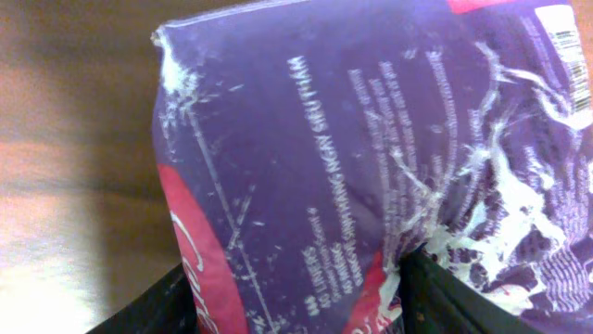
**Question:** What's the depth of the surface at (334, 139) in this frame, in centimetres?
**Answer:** 6.6 cm

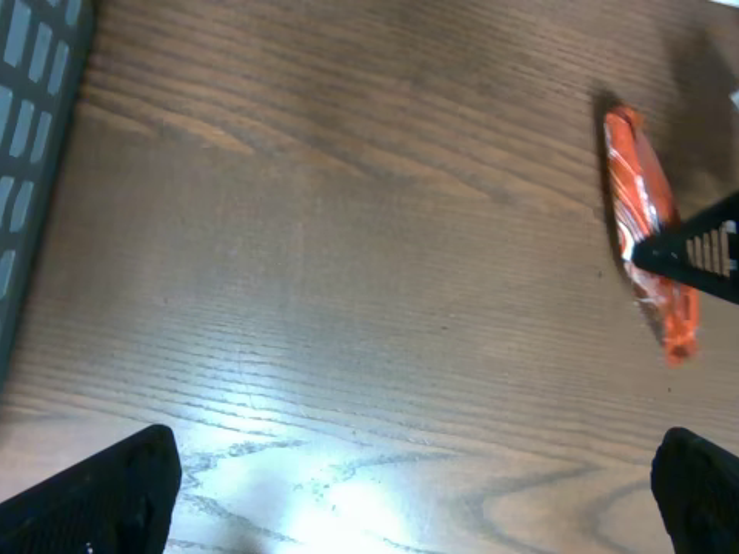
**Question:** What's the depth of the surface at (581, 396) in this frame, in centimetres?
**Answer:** 36.4 cm

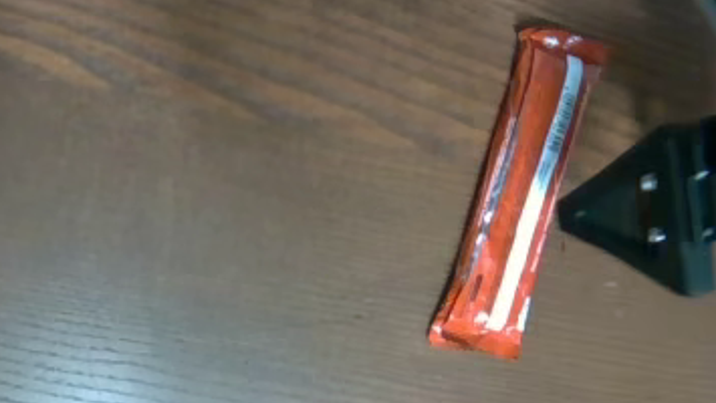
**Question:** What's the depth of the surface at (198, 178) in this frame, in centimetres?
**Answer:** 32.9 cm

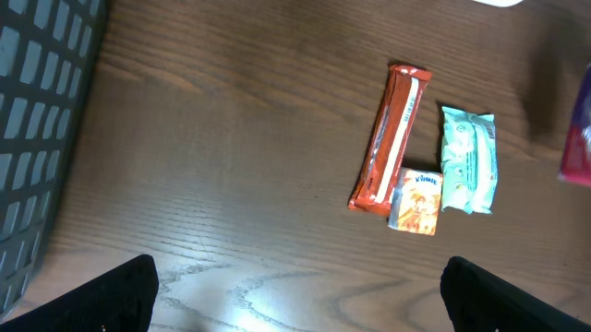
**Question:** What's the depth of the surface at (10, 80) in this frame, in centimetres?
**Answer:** 18.4 cm

